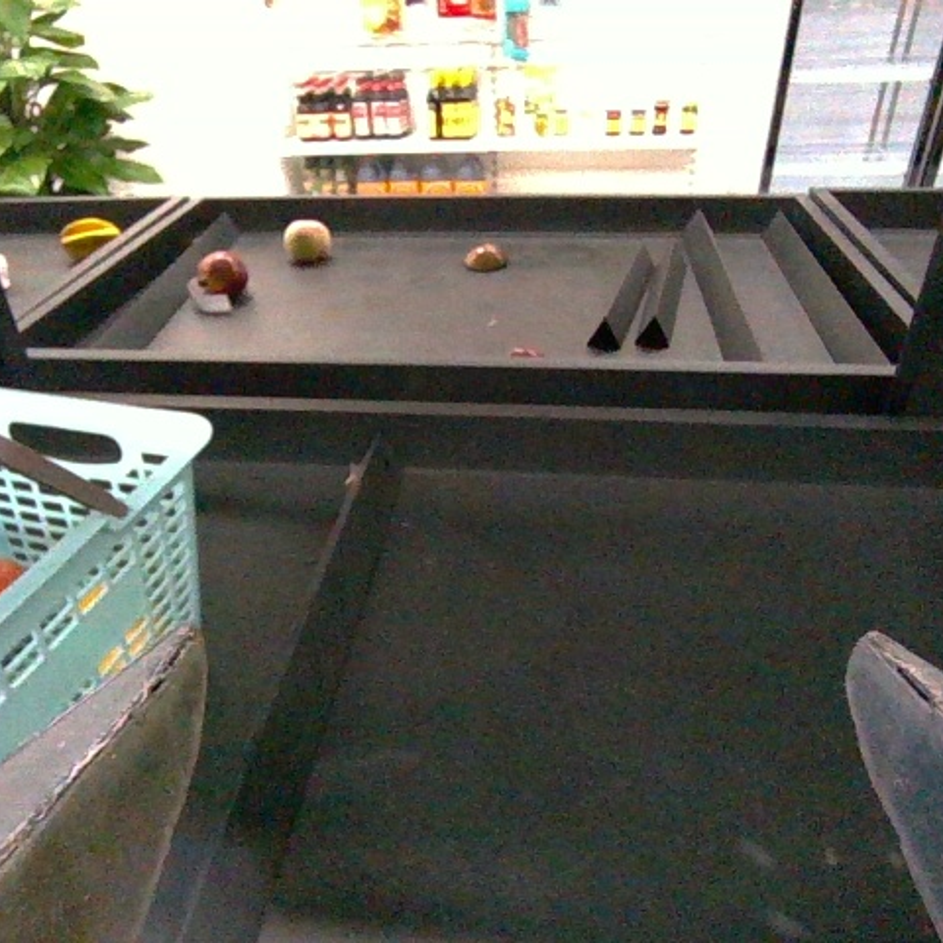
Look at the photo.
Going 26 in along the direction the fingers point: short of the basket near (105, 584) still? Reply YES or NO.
NO
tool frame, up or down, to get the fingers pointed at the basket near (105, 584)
down
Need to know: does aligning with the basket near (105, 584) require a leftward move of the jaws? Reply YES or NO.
YES
